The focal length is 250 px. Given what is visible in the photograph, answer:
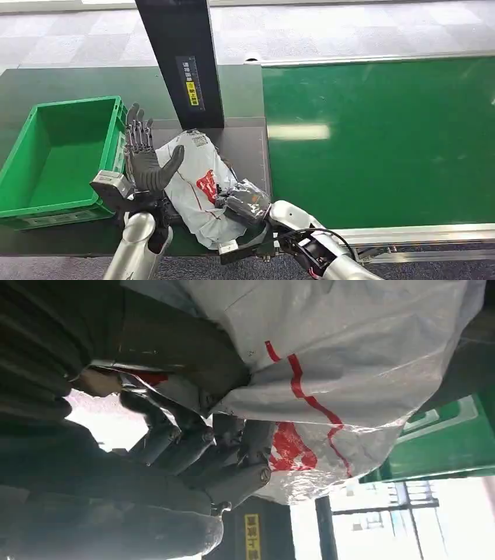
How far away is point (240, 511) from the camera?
16.01 inches

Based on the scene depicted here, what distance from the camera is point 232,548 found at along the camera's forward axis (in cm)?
38.5

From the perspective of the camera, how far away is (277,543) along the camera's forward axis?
40.6 cm
